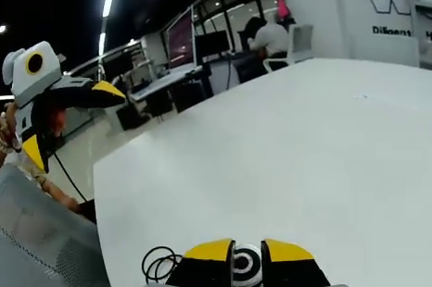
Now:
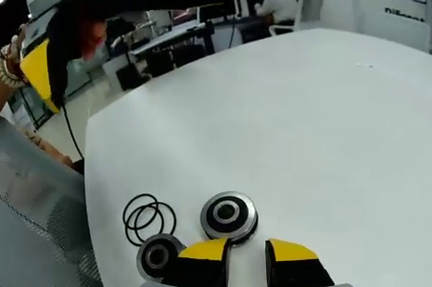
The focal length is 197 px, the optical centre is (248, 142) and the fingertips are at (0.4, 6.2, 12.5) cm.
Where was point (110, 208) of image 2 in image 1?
[124, 250]
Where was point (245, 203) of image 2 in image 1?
[257, 253]
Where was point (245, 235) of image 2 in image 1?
[258, 283]
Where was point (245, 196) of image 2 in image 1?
[256, 248]
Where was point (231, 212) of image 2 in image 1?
[245, 263]
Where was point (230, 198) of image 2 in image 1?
[245, 250]
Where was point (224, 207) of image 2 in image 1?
[239, 259]
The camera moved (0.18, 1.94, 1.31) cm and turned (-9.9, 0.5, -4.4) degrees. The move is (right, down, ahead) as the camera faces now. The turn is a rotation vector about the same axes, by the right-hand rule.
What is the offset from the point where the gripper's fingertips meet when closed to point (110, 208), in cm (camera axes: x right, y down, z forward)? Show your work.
In image 1: (124, 250)
Lens distortion: too large to triangulate
Depth ≈ 17.0 cm
Right of the camera ≈ -15.3 cm
Down from the camera ≈ 7.4 cm
From the fingertips = (right, down, depth) - fingertips = (-15.3, 7.4, 17.0) - (0.4, 6.2, 12.5) = (-15.7, 1.2, 4.5) cm
If I closed now, would that point be between the fingertips? no
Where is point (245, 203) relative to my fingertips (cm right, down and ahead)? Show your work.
In image 1: (257, 253)
Lens distortion: too large to triangulate
Depth ≈ 13.9 cm
Right of the camera ≈ -0.2 cm
Down from the camera ≈ 4.5 cm
From the fingertips = (right, down, depth) - fingertips = (-0.2, 4.5, 13.9) - (0.4, 6.2, 12.5) = (-0.6, -1.7, 1.4) cm
If I closed now, would that point be between the fingertips? maybe
